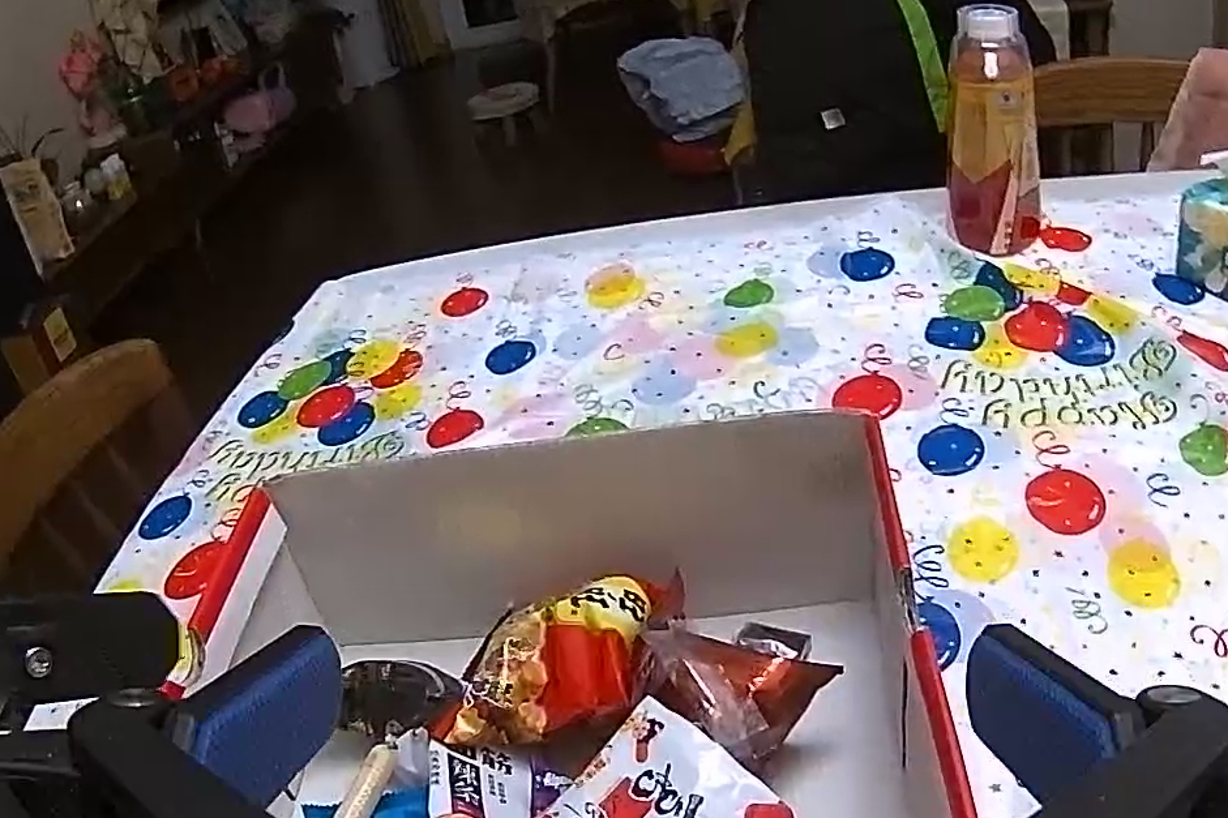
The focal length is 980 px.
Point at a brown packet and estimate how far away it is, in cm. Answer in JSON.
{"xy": [748, 694], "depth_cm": 34.9}
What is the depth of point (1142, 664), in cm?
38.4
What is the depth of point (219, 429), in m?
0.68
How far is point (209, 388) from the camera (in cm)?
227.2
